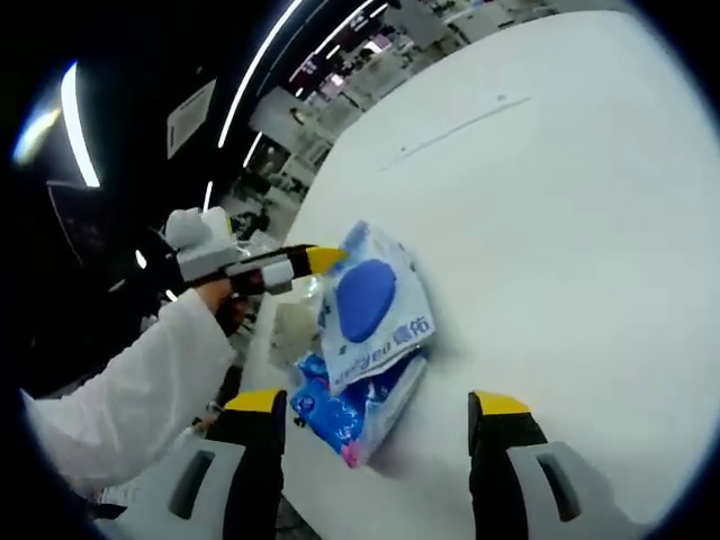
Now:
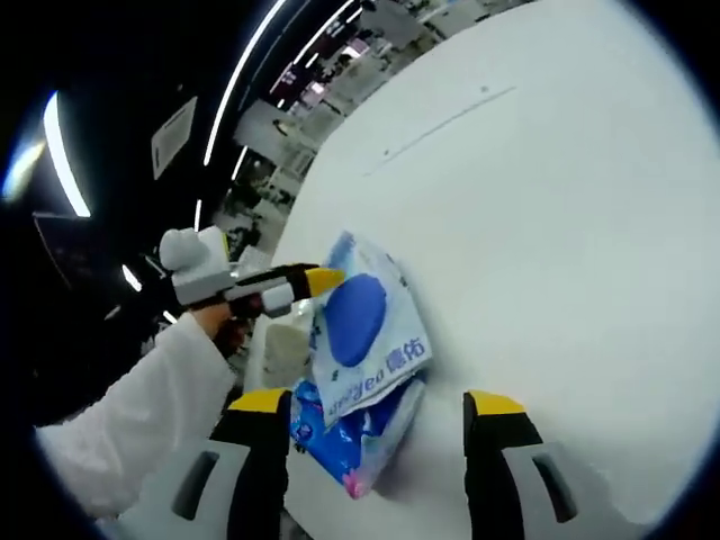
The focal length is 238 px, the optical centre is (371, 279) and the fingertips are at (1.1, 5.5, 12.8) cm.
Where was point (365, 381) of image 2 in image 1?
[372, 354]
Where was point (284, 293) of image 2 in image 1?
[283, 269]
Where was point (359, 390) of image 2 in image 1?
[366, 361]
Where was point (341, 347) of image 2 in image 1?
[350, 323]
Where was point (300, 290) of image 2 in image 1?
[301, 267]
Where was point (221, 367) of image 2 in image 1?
[222, 343]
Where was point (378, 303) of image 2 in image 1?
[388, 286]
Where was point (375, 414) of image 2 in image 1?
[378, 385]
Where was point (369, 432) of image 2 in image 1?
[373, 399]
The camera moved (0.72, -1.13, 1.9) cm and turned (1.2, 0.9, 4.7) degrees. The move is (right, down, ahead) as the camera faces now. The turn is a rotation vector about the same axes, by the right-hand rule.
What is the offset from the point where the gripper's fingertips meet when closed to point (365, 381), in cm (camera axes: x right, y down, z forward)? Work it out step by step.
In image 1: (372, 354)
Lens distortion: too large to triangulate
Estimated depth ≈ 15.8 cm
Right of the camera ≈ -0.5 cm
Down from the camera ≈ 7.2 cm
Offset = (right, down, depth) - fingertips = (-0.5, 7.2, 15.8) - (1.1, 5.5, 12.8) = (-1.6, 1.7, 3.0) cm
Between the fingers? no
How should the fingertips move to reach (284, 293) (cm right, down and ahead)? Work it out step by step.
In image 1: (283, 269)
Lens distortion: too large to triangulate
Estimated depth ≈ 23.2 cm
Right of the camera ≈ -8.9 cm
Down from the camera ≈ 1.4 cm
Offset = (right, down, depth) - fingertips = (-8.9, 1.4, 23.2) - (1.1, 5.5, 12.8) = (-10.0, -4.1, 10.4) cm
Between the fingers? no
